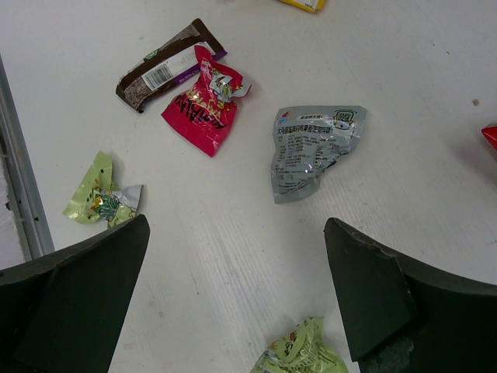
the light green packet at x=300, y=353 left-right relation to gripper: right
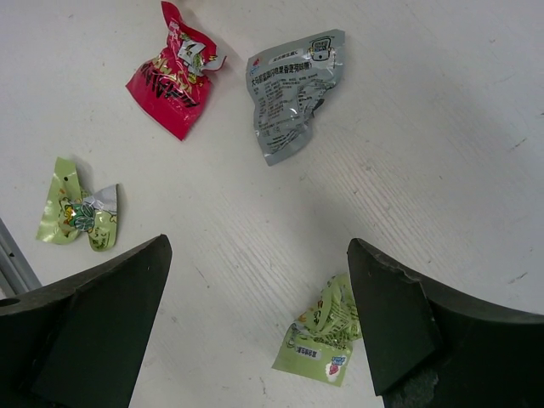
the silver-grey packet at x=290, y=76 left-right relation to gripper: right
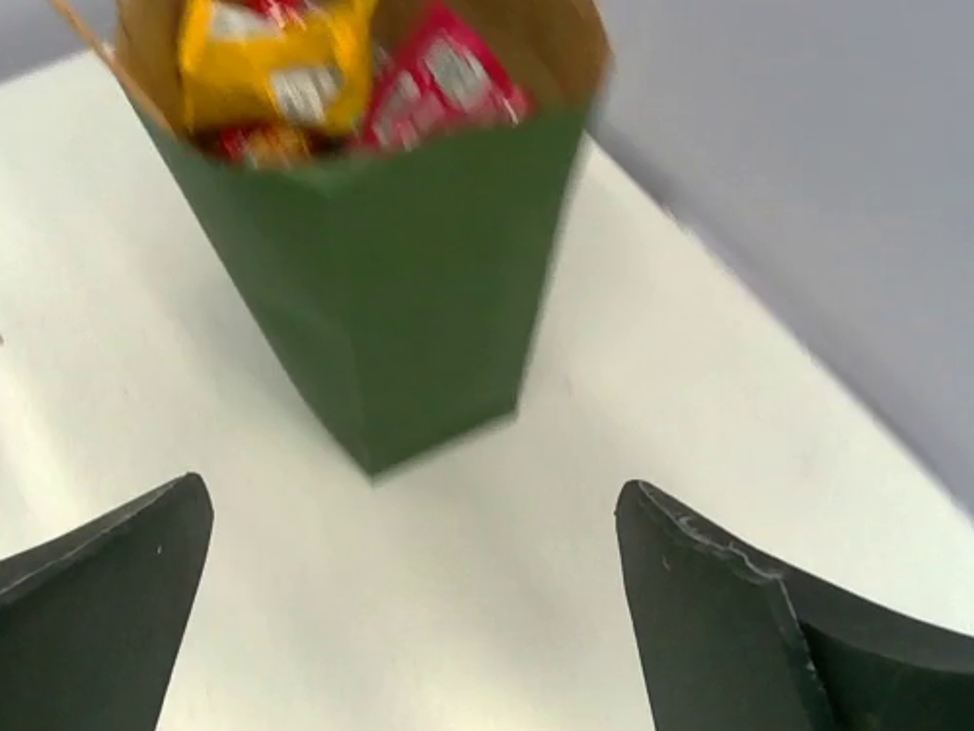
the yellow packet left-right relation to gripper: left
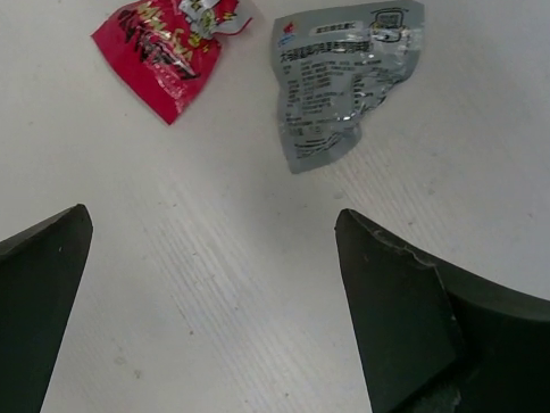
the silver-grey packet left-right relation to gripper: right
